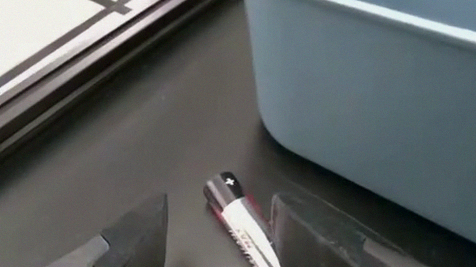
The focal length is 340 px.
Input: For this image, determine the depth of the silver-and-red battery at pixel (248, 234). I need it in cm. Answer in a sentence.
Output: As far as I can tell, the silver-and-red battery at pixel (248, 234) is 12.4 cm from the camera.
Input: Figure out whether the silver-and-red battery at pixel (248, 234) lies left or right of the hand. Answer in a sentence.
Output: To bring the tool in line with the silver-and-red battery at pixel (248, 234), nudge it right.
